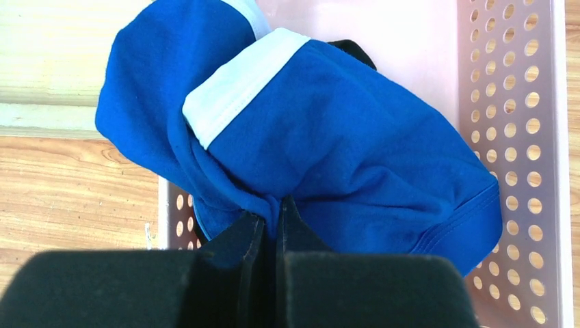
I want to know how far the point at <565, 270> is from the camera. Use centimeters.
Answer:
14.7 cm
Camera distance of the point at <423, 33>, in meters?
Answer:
0.235 m
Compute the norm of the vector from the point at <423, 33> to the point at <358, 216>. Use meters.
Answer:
0.179 m
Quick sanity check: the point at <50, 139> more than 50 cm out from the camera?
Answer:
No
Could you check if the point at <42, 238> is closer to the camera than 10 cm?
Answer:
No
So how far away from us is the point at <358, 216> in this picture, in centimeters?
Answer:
13.7 cm
